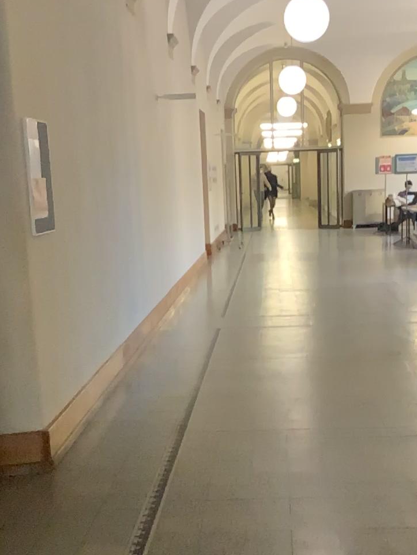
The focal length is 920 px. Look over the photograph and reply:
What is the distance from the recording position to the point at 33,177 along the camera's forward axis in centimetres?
486

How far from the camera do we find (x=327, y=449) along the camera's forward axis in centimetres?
489

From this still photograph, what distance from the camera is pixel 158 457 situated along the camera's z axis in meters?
4.88

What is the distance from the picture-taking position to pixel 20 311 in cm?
481

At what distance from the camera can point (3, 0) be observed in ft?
15.2

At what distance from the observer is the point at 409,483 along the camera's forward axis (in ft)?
14.3

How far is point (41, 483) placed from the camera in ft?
15.0

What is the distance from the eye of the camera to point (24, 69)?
4937mm
